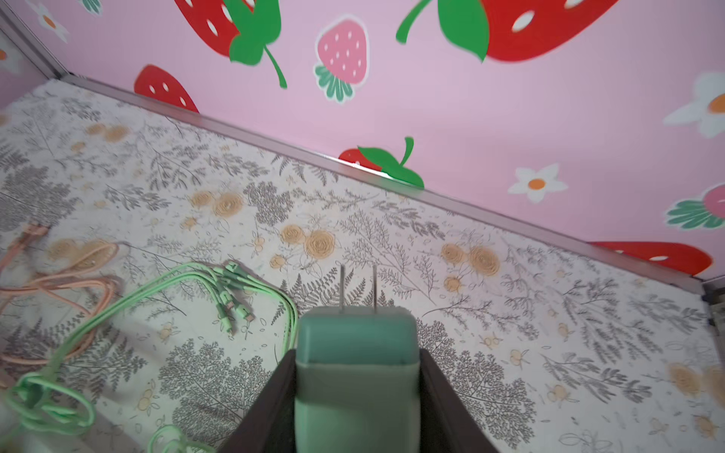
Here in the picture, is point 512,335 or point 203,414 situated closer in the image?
point 203,414

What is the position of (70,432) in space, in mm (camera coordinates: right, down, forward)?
(-260, 179, 229)

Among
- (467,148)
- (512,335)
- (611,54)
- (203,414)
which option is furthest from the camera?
(467,148)

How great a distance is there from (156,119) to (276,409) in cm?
55.5

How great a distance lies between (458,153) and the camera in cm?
34.0

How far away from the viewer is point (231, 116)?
1.501ft

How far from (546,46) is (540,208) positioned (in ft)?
0.659

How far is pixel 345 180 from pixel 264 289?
0.613 ft

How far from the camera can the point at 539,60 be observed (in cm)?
23.5

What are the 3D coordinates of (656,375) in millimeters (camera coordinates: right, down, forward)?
(319, 154, 271)

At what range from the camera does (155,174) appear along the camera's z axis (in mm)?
388

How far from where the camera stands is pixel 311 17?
28.4 cm

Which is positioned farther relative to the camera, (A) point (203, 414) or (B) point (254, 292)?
(B) point (254, 292)

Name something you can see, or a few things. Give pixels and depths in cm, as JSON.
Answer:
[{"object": "green plug", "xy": [355, 353], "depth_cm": 7.9}]

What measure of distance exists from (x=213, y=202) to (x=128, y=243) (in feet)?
0.366

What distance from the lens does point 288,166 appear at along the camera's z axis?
1.325 feet

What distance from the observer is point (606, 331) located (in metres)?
0.291

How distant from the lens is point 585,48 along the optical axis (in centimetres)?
21.7
